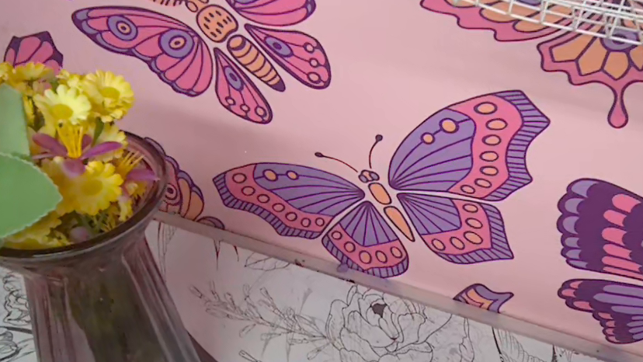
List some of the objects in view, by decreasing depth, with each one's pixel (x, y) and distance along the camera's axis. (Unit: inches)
1. small yellow flower: [112, 95], 10.0 in
2. small yellow flower: [43, 234], 9.3 in
3. small yellow flower: [92, 190], 9.3 in
4. small yellow flower: [63, 105], 9.1 in

